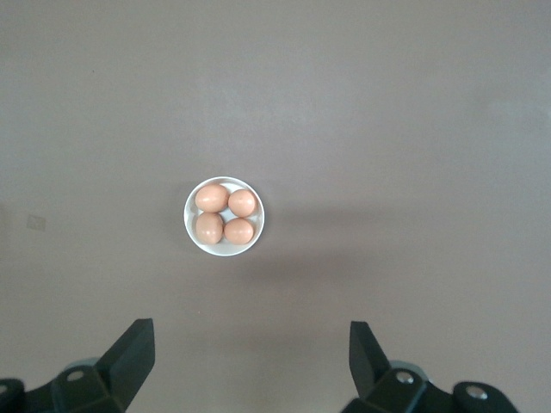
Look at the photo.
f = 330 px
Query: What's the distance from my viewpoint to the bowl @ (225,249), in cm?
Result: 50.6
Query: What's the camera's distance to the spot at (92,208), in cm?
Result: 53.7
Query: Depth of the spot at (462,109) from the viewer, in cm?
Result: 51.3
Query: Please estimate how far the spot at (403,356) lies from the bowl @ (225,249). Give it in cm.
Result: 36.0
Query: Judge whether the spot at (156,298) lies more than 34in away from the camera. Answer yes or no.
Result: no
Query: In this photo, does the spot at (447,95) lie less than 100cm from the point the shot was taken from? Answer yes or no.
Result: yes
